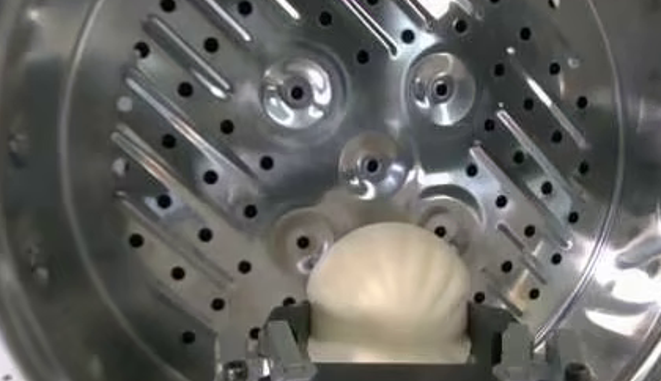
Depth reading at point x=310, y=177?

25.2 cm

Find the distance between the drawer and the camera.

I don't see any drawer in this image.

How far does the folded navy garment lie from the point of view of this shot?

No folded navy garment in view, so I can't say.

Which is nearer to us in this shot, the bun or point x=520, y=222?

the bun

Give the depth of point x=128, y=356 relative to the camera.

23.0 cm

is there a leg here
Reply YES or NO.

NO

